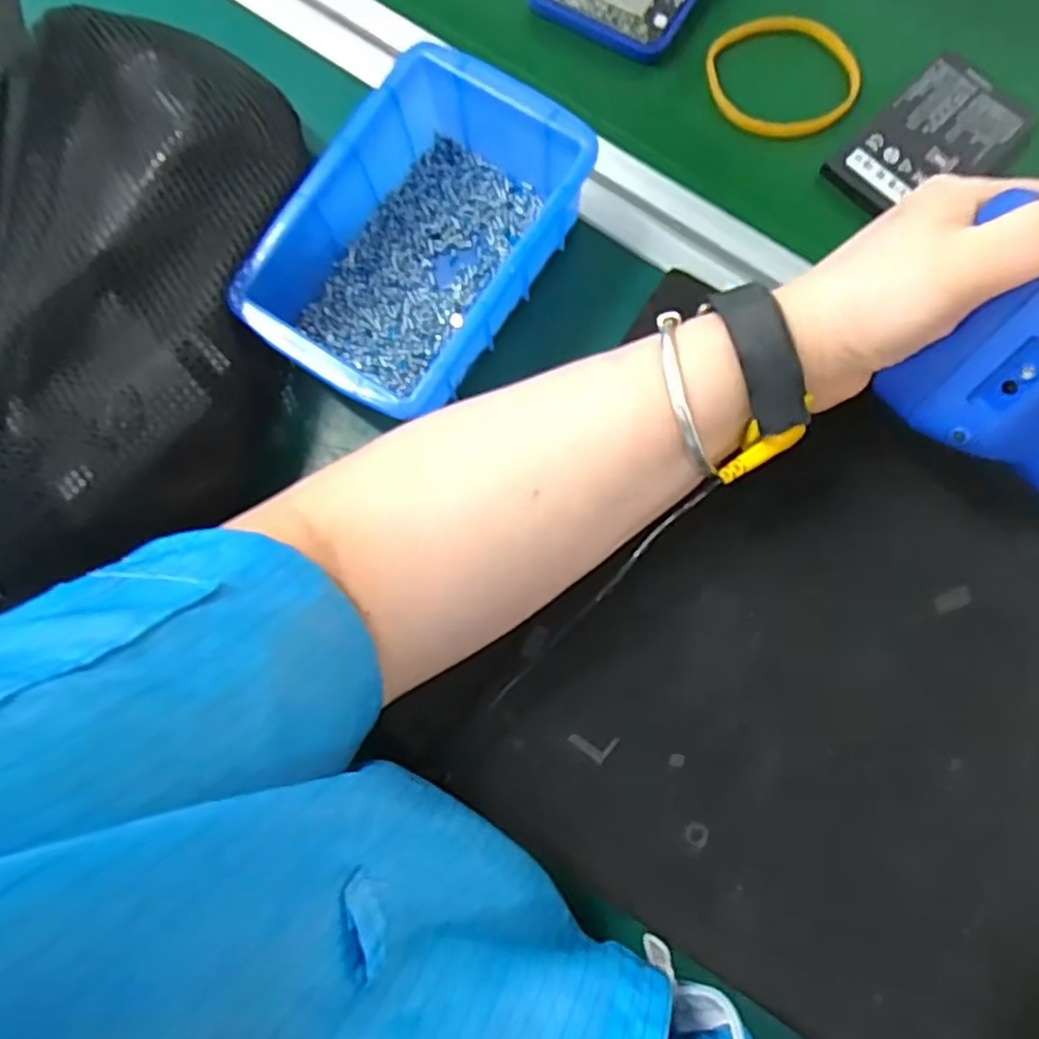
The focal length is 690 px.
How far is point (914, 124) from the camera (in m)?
0.333
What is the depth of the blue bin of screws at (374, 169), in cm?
31.3
